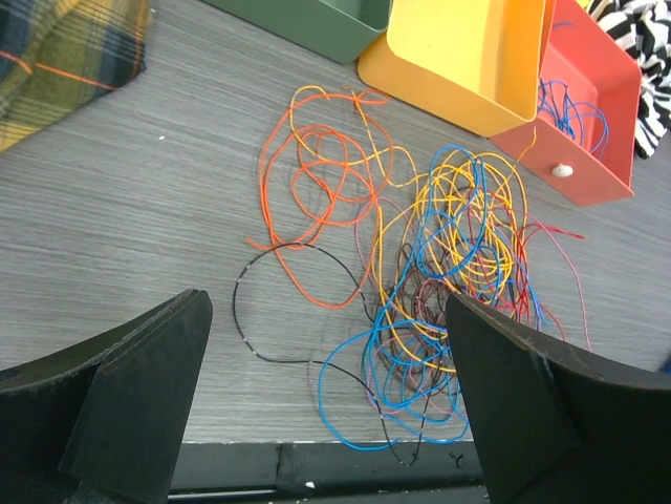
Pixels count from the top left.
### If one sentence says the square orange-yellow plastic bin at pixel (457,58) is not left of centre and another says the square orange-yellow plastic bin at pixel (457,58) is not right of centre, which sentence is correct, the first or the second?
the first

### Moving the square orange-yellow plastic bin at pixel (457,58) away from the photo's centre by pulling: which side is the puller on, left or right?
right

